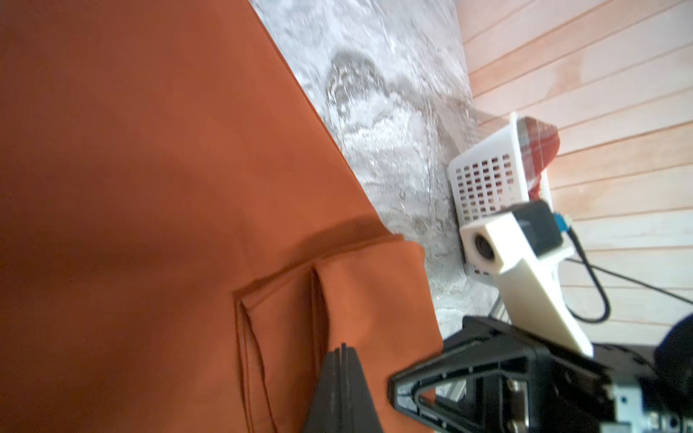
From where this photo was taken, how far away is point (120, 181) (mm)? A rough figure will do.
110
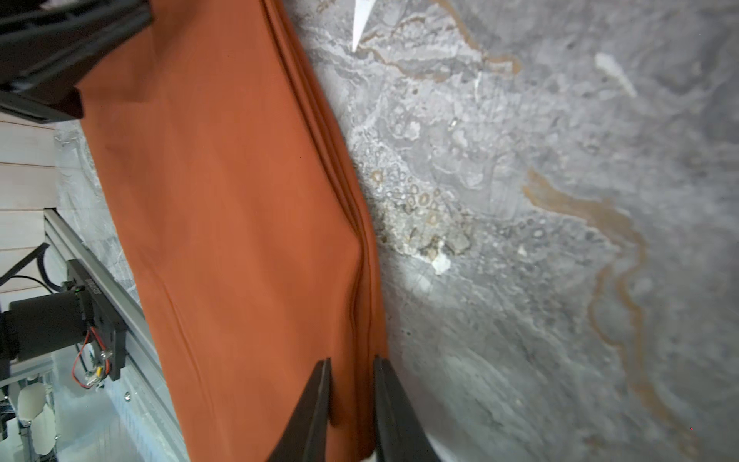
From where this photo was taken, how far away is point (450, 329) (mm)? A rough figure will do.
93
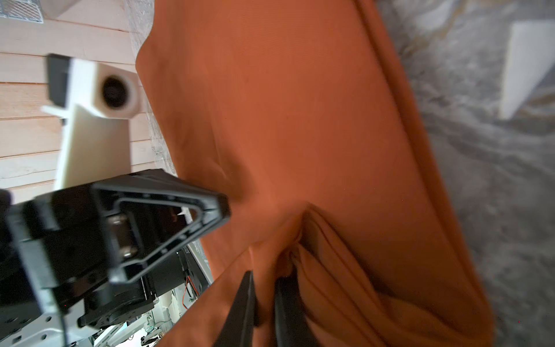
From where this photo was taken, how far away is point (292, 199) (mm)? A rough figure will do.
95
